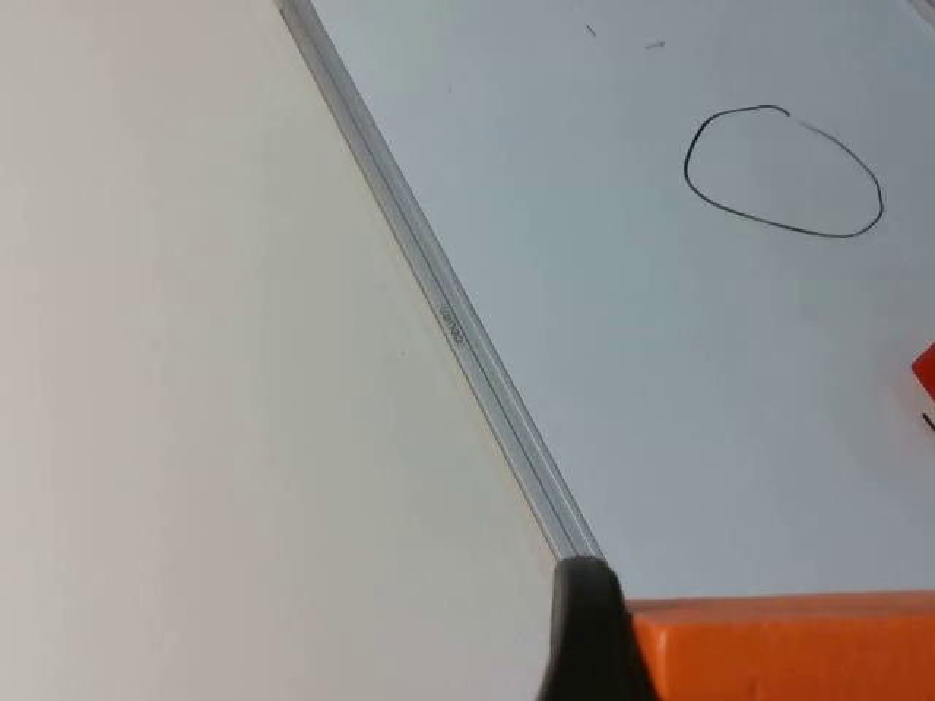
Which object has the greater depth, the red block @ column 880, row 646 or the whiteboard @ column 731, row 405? the whiteboard
